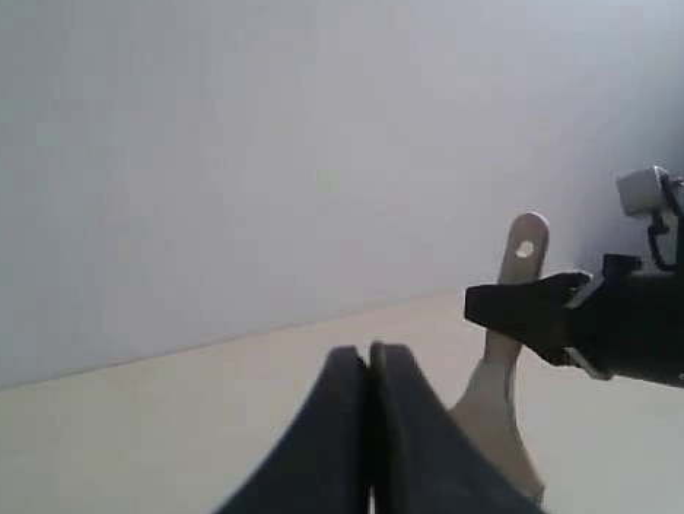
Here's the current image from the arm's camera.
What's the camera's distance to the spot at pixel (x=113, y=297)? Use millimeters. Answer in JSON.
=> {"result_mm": 698}
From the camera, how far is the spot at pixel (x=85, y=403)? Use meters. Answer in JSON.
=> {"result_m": 0.660}
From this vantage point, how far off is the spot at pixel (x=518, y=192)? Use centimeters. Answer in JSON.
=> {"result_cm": 96.6}
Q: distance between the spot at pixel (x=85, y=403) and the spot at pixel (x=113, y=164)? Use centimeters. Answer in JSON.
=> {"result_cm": 21.4}
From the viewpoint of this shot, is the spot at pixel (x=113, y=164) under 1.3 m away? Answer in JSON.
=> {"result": true}
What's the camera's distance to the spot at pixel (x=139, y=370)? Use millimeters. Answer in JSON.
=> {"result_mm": 721}
